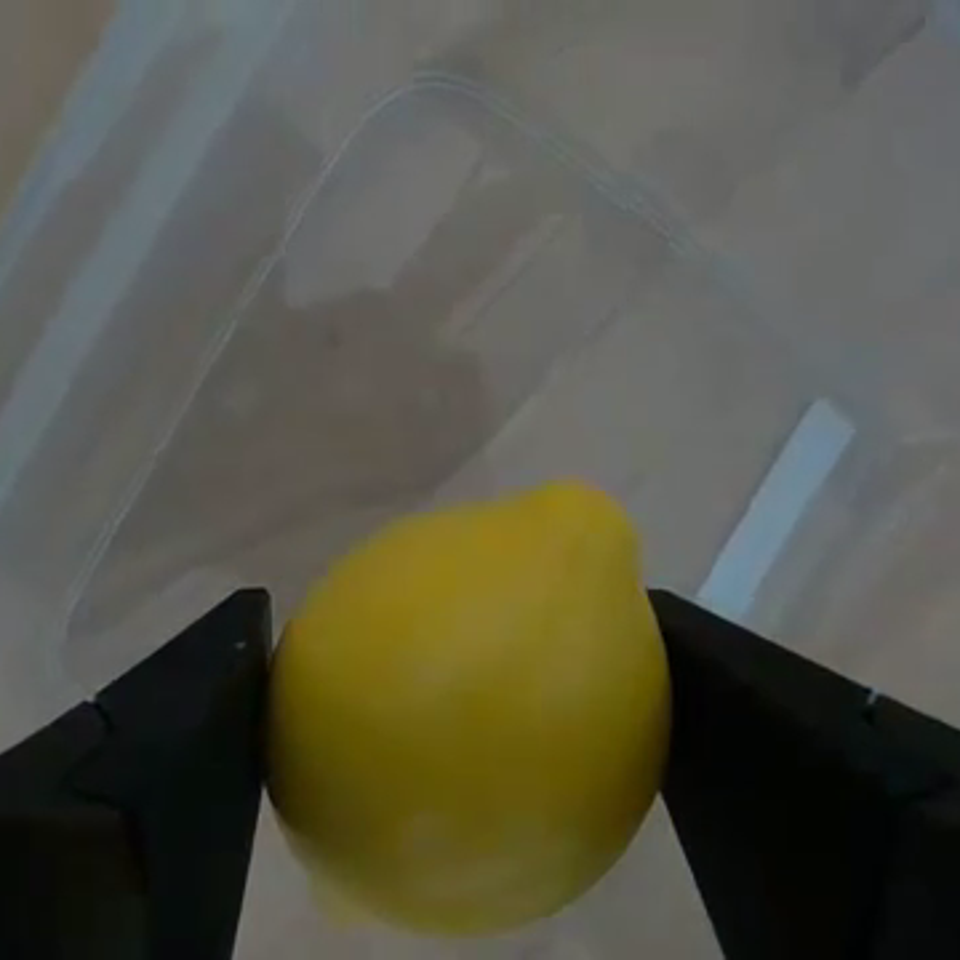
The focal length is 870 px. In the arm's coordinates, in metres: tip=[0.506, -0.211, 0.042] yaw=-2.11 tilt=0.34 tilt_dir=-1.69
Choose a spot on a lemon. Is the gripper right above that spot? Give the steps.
Lemon: at (468, 708)
Spot straight below the gripper: (456, 638)
Offset right in the picture ~ -0.009 m
Offset up in the picture ~ 0.003 m
Picture right, in the arm's axes = (cos(yaw), sin(yaw)) = (cos(-2.11), sin(-2.11)) = (-0.513, -0.858)
Picture up, in the arm's axes = (-sin(yaw), cos(yaw)) = (0.858, -0.513)
Move = offset right * picture right + offset up * picture up = -0.009 * (-0.513, -0.858) + 0.003 * (0.858, -0.513) = (0.007, 0.006) m
Target = tip + move = (0.506, -0.211) + (0.007, 0.006) = (0.513, -0.205) m
Distance to move = sqrt(0.007**2 + 0.006**2) = 0.009 m
Lined up (within 0.02 m)? 0.009 < 0.02, so yes
